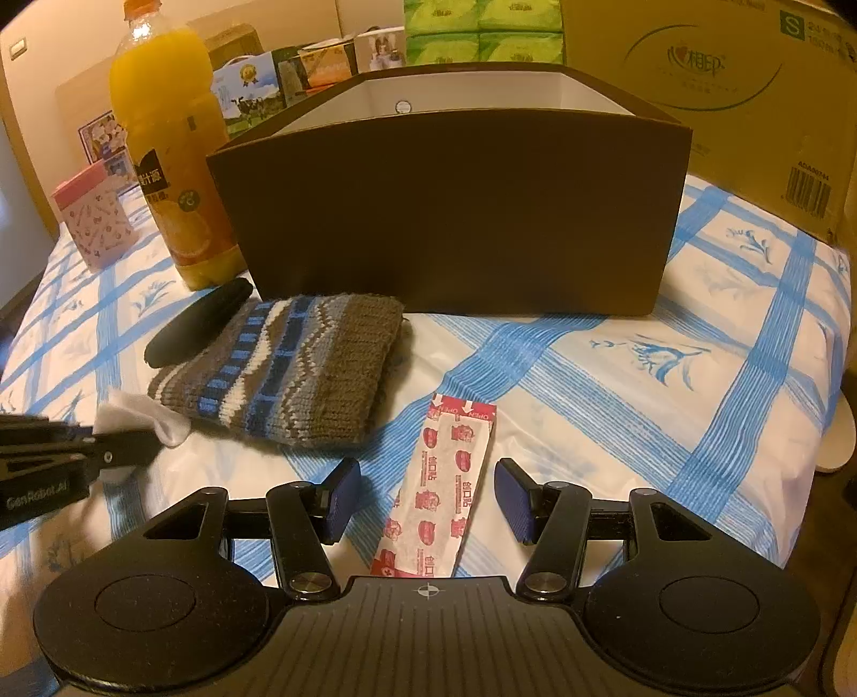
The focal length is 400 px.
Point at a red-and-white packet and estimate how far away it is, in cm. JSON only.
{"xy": [423, 528], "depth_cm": 14.6}
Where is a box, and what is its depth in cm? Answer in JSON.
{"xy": [492, 187], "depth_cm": 16.8}
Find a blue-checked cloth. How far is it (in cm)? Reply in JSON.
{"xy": [706, 400], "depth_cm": 16.3}
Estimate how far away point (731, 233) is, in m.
0.276
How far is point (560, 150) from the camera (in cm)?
15.0
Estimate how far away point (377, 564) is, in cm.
13.9
